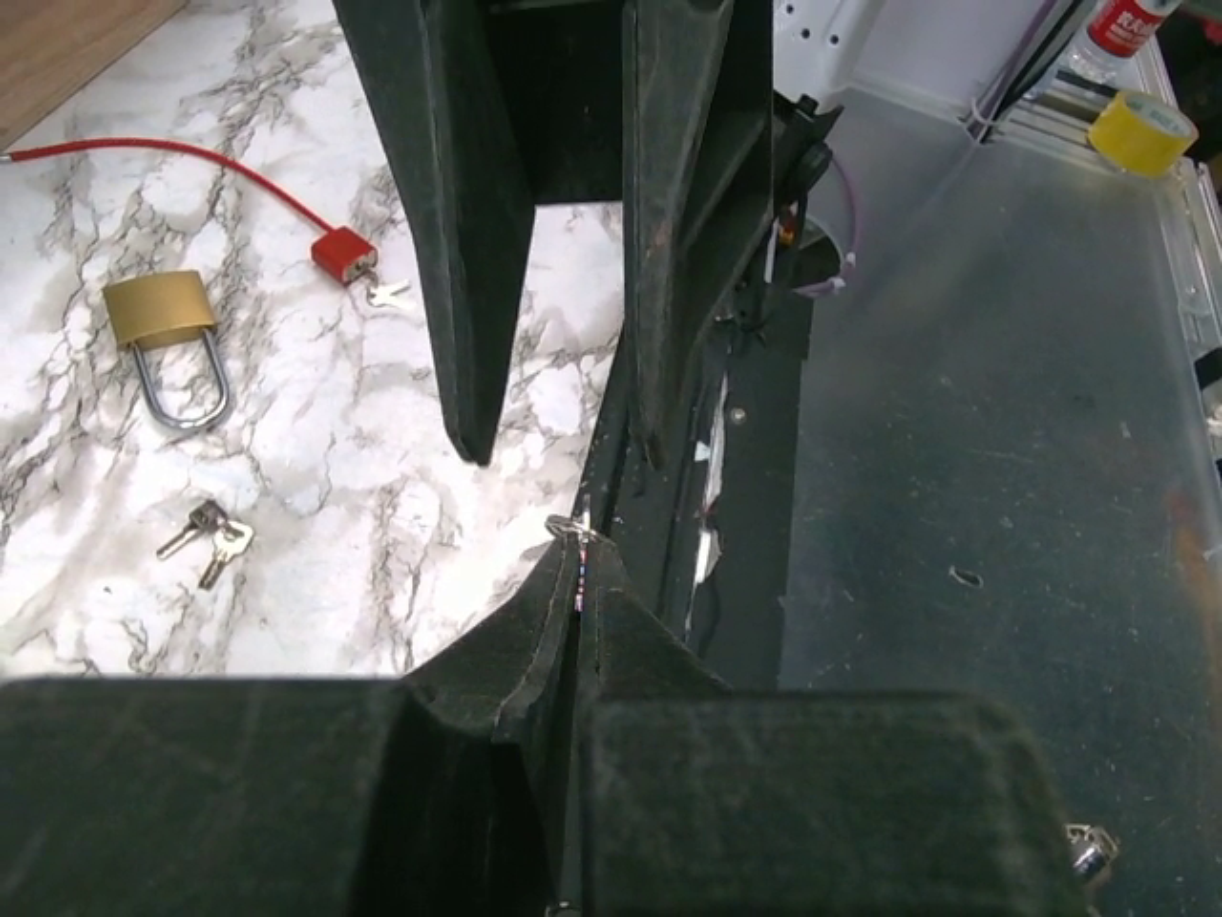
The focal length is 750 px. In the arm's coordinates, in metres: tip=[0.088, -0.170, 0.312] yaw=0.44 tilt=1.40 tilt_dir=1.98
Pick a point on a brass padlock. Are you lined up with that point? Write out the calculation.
Brass padlock: pixel (159, 310)
Going straight down, the gripper lands at: (490, 772)
Gap right in the image ≈ -0.230 m
Gap up in the image ≈ 0.258 m
Image right, in the arm's axes = (cos(yaw), sin(yaw)) = (cos(0.44), sin(0.44)) = (0.905, 0.426)
Image up, in the arm's axes = (-sin(yaw), cos(yaw)) = (-0.426, 0.905)
Move = gap right × image right + gap up × image up = -0.230 × (0.905, 0.426) + 0.258 × (-0.426, 0.905) = (-0.318, 0.136) m
Target = tip + move = (0.088, -0.170) + (-0.318, 0.136) = (-0.230, -0.034) m
Length of the move = √((-0.318)² + 0.136²) = 0.346 m
Lined up (within 0.02 m)? 0.346 ≥ 0.02, so no
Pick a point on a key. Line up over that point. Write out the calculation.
Key: pixel (205, 516)
Going straight down, the gripper lands at: (490, 772)
Gap right in the image ≈ -0.175 m
Gap up in the image ≈ 0.131 m
Image right, in the arm's axes = (cos(yaw), sin(yaw)) = (cos(0.44), sin(0.44)) = (0.905, 0.426)
Image up, in the arm's axes = (-sin(yaw), cos(yaw)) = (-0.426, 0.905)
Move = gap right × image right + gap up × image up = -0.175 × (0.905, 0.426) + 0.131 × (-0.426, 0.905) = (-0.214, 0.044) m
Target = tip + move = (0.088, -0.170) + (-0.214, 0.044) = (-0.126, -0.126) m
Length of the move = √((-0.214)² + 0.044²) = 0.218 m
Lined up before moving (within 0.02 m)? 0.218 ≥ 0.02, so no
